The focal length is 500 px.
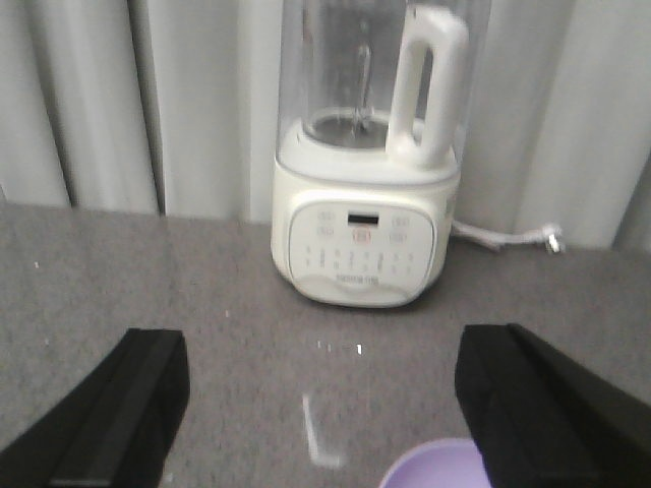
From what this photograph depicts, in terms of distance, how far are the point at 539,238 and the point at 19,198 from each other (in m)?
0.742

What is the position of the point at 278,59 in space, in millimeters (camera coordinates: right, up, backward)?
(-57, 202, -610)

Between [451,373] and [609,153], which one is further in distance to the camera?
[609,153]

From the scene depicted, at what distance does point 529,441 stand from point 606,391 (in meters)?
0.017

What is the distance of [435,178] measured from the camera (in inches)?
19.61

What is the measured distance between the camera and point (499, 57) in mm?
601

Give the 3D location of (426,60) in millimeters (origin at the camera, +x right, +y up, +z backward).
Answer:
(98, 162, -493)

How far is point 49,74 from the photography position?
67.0 centimetres

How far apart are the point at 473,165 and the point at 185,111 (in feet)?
1.248

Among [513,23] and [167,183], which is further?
[167,183]

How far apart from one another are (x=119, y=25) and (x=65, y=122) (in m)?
0.176

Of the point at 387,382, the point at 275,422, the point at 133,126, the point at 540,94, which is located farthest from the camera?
the point at 133,126

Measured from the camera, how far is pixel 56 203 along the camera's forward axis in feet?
2.461

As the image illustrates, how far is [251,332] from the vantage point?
1.772 ft

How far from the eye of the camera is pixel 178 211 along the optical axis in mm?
733

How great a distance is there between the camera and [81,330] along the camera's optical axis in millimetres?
535

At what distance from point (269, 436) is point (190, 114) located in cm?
41.2

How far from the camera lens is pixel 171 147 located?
676 millimetres

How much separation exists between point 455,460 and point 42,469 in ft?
1.158

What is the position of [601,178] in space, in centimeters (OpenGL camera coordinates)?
(35.8, 6.3, -66.0)

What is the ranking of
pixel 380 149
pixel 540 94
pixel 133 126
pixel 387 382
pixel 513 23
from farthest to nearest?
pixel 133 126 → pixel 540 94 → pixel 513 23 → pixel 380 149 → pixel 387 382

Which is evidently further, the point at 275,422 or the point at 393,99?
the point at 393,99

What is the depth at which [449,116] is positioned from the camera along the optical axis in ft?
1.565
